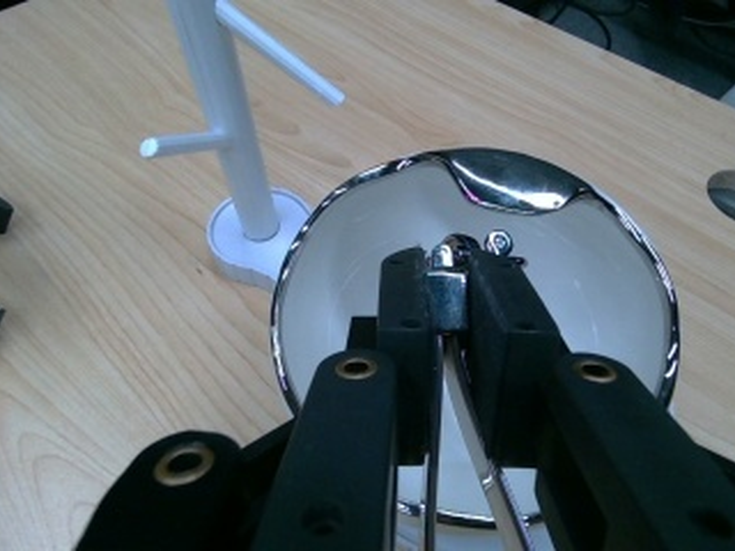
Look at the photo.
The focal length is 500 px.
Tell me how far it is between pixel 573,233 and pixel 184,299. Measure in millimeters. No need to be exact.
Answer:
200 mm.
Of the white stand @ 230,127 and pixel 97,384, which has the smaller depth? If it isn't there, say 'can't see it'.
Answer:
The white stand @ 230,127.
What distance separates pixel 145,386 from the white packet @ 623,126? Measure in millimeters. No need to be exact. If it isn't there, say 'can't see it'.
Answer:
can't see it
